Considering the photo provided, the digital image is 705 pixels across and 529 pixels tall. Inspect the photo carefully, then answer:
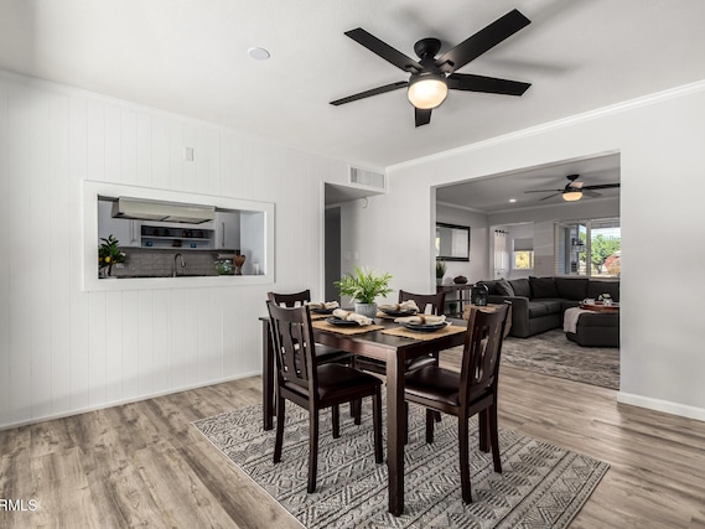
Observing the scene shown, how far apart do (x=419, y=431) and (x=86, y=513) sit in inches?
76.3

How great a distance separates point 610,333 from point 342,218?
416cm

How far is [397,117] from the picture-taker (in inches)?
140

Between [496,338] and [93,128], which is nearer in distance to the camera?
[496,338]

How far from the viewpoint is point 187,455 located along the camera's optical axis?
2339 mm

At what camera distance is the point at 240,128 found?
12.6ft

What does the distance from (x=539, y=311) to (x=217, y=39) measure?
5985 mm

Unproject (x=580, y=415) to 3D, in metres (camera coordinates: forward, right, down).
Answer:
(3.00, 1.75, 1.16)

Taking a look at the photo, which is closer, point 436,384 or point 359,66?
point 436,384

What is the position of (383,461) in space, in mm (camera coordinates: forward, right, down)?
(2255, 179, 1149)

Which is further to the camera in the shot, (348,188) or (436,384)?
(348,188)

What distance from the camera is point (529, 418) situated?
293 centimetres

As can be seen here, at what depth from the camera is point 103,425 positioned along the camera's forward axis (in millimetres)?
2774

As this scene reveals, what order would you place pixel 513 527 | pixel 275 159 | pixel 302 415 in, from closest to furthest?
1. pixel 513 527
2. pixel 302 415
3. pixel 275 159

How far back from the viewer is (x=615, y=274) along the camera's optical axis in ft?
25.8

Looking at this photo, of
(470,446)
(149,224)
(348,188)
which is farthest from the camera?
(149,224)

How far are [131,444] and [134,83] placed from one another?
101 inches

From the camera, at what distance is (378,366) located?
9.17 feet

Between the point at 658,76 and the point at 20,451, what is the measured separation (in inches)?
197

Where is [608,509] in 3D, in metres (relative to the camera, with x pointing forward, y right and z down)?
(1.85, 1.21, 1.16)

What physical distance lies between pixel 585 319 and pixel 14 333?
631cm

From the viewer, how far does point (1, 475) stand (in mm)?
2103

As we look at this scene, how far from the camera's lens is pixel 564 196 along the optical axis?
6.12 meters
